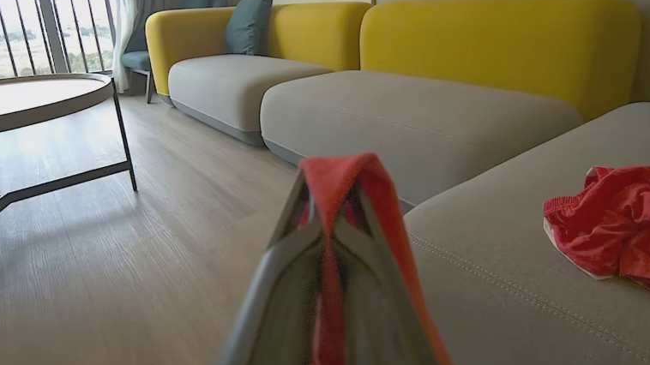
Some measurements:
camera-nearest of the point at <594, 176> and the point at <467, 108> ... the point at <594, 176>
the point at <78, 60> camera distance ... 314.3cm
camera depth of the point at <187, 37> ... 257.2cm
